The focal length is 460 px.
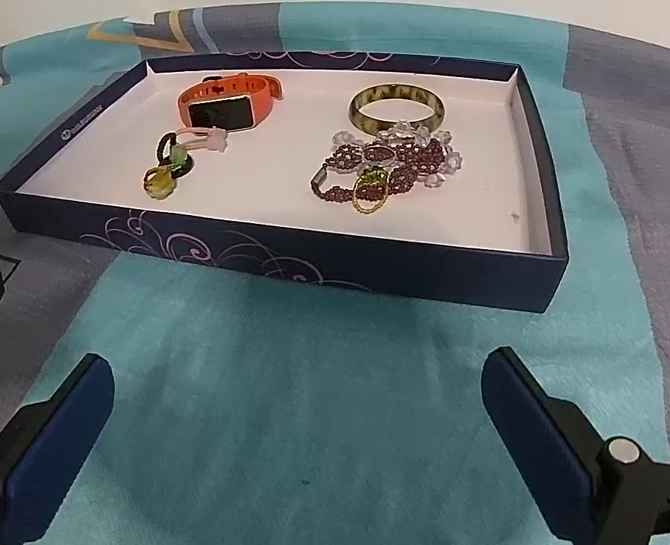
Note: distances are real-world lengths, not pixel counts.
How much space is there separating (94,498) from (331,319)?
4.50 inches

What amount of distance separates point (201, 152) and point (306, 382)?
173 mm

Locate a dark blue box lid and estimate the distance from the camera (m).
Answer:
[544,162], 0.202 m

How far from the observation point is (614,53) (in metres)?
0.30

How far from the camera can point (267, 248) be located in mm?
181

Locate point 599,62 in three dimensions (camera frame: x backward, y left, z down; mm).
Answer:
(-304, -227, -167)

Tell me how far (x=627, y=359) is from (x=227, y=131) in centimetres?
26.1

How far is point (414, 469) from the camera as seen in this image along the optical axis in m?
0.14

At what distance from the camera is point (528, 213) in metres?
0.21

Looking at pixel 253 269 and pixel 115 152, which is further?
pixel 115 152

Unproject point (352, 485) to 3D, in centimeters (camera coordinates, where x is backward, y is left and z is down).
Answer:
(-13.5, -0.7, 6.8)

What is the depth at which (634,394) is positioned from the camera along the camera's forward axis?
143 millimetres

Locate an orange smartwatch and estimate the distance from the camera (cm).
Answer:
(229,101), 26.6 cm

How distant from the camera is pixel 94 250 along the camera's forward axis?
214 millimetres

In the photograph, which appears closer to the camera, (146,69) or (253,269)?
(253,269)

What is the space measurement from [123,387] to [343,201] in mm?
135

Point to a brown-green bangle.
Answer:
[395, 108]

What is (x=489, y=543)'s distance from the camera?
0.382 ft

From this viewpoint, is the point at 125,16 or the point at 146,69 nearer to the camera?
the point at 146,69

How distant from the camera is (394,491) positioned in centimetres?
13.2
